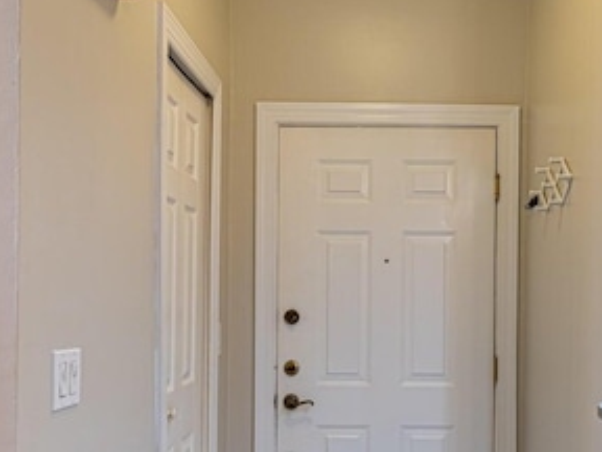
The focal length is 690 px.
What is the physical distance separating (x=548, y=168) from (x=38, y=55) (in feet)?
5.75

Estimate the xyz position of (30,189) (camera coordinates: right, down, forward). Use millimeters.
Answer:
(-486, -60, 1324)

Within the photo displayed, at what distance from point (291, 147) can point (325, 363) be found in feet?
3.04

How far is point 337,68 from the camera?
2.98m

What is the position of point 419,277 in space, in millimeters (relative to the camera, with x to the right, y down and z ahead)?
(508, 221, 2883)

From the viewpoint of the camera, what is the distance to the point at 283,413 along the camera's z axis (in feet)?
9.41

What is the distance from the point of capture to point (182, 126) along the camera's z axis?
96.3 inches

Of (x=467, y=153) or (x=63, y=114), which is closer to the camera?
(x=63, y=114)

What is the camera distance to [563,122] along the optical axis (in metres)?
2.30

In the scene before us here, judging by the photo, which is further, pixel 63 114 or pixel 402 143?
pixel 402 143

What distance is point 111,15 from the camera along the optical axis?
67.4 inches

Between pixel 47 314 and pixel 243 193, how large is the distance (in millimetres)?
1656

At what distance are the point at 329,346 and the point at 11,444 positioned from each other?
1.77 m

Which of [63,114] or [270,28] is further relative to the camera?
[270,28]

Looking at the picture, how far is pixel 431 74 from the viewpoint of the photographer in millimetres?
2945

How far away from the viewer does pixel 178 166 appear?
2.37 metres

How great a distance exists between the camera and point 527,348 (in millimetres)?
2707

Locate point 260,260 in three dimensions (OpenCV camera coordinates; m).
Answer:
(-0.16, 0.15, 2.93)

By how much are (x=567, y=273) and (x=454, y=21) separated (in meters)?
1.29

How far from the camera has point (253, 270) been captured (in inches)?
116

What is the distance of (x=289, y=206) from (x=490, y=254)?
0.88 metres

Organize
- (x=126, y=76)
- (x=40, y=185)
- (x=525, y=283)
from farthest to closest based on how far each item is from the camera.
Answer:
(x=525, y=283) > (x=126, y=76) > (x=40, y=185)

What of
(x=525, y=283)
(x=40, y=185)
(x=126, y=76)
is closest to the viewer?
(x=40, y=185)
